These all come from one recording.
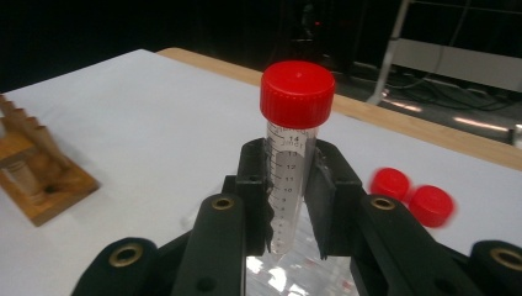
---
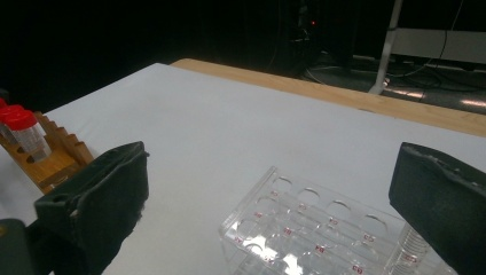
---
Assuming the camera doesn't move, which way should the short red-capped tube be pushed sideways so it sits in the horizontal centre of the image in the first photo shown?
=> left
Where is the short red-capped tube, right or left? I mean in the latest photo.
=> left
